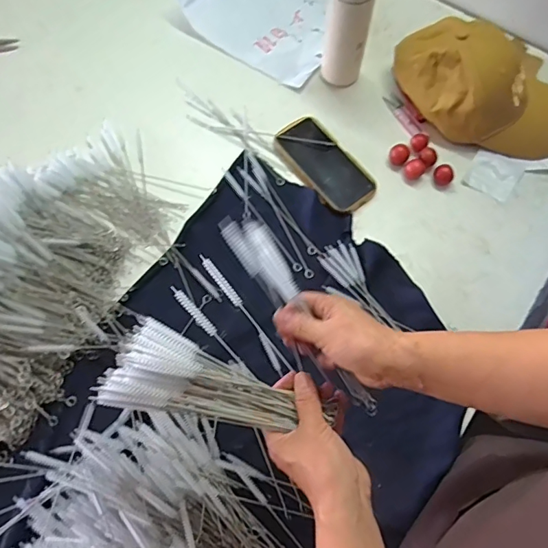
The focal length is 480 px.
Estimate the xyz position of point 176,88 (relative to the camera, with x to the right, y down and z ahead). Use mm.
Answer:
(-156, -295, 767)

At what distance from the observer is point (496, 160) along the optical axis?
0.731m

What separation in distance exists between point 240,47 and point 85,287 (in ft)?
1.545

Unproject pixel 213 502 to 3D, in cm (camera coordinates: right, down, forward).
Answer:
(-6.8, 25.5, 53.6)

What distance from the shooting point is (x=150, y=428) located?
1.851 ft

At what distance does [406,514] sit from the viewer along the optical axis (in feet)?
1.773

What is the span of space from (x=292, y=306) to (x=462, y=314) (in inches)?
12.56

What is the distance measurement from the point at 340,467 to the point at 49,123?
26.32 inches

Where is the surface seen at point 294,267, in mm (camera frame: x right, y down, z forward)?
(29, -9, 672)

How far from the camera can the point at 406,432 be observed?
0.578 meters

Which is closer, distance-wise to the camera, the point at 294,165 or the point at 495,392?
the point at 495,392

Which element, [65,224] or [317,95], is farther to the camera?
[317,95]

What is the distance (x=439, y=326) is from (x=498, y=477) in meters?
0.231

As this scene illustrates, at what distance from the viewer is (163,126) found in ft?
2.432

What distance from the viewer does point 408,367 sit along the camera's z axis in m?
0.382

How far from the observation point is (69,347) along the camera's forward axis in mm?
586

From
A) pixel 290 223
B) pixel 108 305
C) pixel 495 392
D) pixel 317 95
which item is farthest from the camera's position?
pixel 317 95

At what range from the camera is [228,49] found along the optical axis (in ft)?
2.616

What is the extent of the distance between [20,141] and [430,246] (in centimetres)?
63.1

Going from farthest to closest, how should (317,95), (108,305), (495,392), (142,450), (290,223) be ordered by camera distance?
(317,95) → (290,223) → (108,305) → (142,450) → (495,392)

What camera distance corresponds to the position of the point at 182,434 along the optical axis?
0.571 m

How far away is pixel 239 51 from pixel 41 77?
32.1 cm

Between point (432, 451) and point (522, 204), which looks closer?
point (432, 451)
